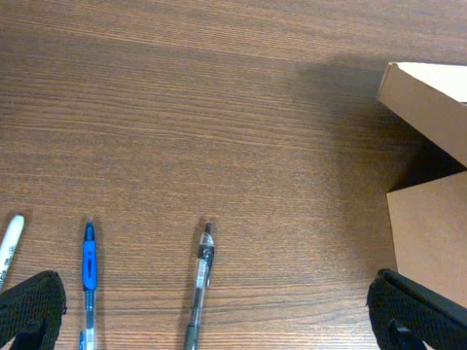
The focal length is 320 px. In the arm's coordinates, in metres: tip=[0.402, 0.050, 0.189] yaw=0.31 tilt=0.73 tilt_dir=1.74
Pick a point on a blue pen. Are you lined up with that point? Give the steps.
Blue pen: pixel (89, 267)
Going straight down, the gripper lands at: (192, 269)
Offset right in the image ≈ -0.087 m
Offset up in the image ≈ 0.000 m
Image right, in the arm's axes = (cos(yaw), sin(yaw)) = (cos(0.31), sin(0.31)) = (0.952, 0.305)
Image up, in the arm's axes = (-sin(yaw), cos(yaw)) = (-0.305, 0.952)
Move = offset right * image right + offset up * image up = -0.087 * (0.952, 0.305) + 0.000 * (-0.305, 0.952) = (-0.083, -0.027) m
Goal = tip + move = (0.402, 0.050) + (-0.083, -0.027) = (0.319, 0.023) m
Distance to move = sqrt((-0.083)^2 + (-0.027)^2) = 0.087 m
Lined up (within 0.02 m)? 0.087 >= 0.02, so no
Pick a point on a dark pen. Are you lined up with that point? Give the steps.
Dark pen: pixel (200, 277)
Going straight down, the gripper lands at: (192, 269)
Offset right in the image ≈ 0.007 m
Offset up in the image ≈ -0.008 m
Image right, in the arm's axes = (cos(yaw), sin(yaw)) = (cos(0.31), sin(0.31)) = (0.952, 0.305)
Image up, in the arm's axes = (-sin(yaw), cos(yaw)) = (-0.305, 0.952)
Move = offset right * image right + offset up * image up = 0.007 * (0.952, 0.305) + (-0.008) * (-0.305, 0.952) = (0.009, -0.005) m
Goal = tip + move = (0.402, 0.050) + (0.009, -0.005) = (0.411, 0.045) m
Distance to move = sqrt(0.009^2 + (-0.005)^2) = 0.010 m
Lined up (within 0.02 m)? 0.010 < 0.02, so yes
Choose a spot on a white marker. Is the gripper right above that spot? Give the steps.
White marker: pixel (2, 258)
Going straight down, the gripper lands at: (192, 269)
Offset right in the image ≈ -0.156 m
Offset up in the image ≈ 0.006 m
Image right, in the arm's axes = (cos(yaw), sin(yaw)) = (cos(0.31), sin(0.31)) = (0.952, 0.305)
Image up, in the arm's axes = (-sin(yaw), cos(yaw)) = (-0.305, 0.952)
Move = offset right * image right + offset up * image up = -0.156 * (0.952, 0.305) + 0.006 * (-0.305, 0.952) = (-0.150, -0.042) m
Goal = tip + move = (0.402, 0.050) + (-0.150, -0.042) = (0.252, 0.008) m
Distance to move = sqrt((-0.150)^2 + (-0.042)^2) = 0.156 m
Lined up (within 0.02 m)? 0.156 >= 0.02, so no
